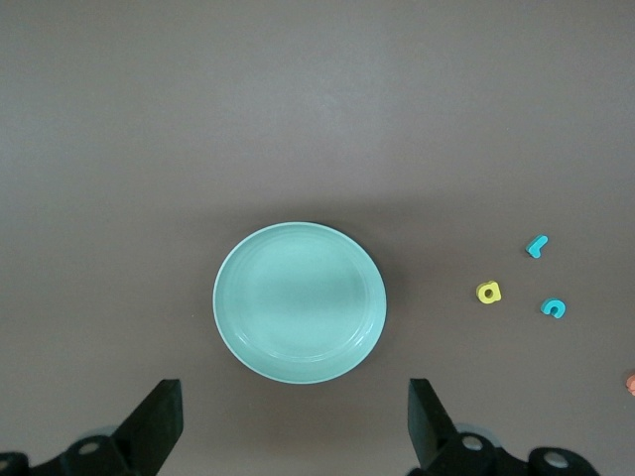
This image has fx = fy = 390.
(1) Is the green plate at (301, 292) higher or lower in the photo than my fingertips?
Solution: higher
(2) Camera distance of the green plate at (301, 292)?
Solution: 45.6 centimeters
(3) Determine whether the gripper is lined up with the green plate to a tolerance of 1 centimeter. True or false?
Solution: false
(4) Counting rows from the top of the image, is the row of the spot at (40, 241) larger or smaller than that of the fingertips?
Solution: smaller
